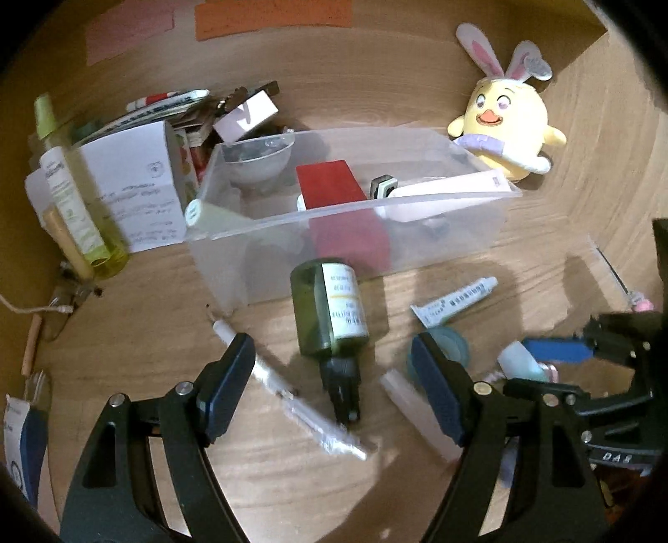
Seen from the camera, point (x=146, y=332) lies at a depth of 167mm.
Looking through the camera, point (x=478, y=138) is about 286mm away.
Point (x=213, y=136) has a depth from the camera of 248mm.
The distance separating point (x=213, y=136) and point (x=146, y=332) is roughly 225mm.
The segment joining point (x=302, y=169) and point (x=478, y=138) has a length of 253mm.
Point (x=446, y=336) lies at roughly 151mm from the camera.
Relative to the camera, point (x=302, y=169) sits at a depth of 248mm.
The depth at point (x=263, y=338) is 170mm.
